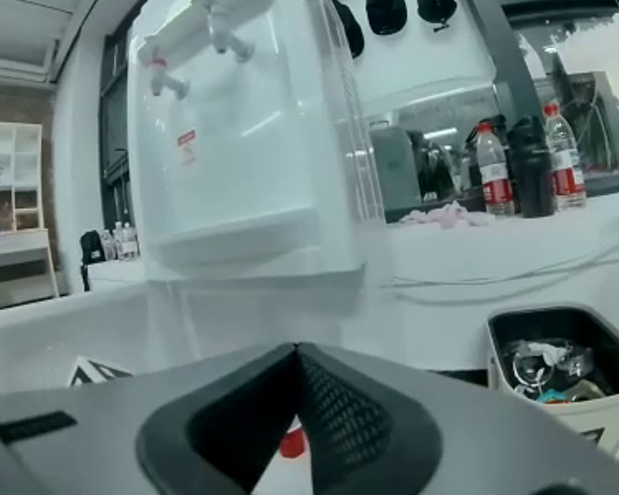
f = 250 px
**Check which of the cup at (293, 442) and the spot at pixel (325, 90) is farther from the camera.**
the cup at (293, 442)

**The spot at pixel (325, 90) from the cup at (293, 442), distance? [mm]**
approximately 489mm

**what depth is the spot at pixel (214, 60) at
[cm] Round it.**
approximately 25cm

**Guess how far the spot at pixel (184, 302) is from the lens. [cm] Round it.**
approximately 35cm

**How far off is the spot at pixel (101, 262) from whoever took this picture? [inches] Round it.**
approximately 59in

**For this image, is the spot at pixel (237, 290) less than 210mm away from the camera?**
no

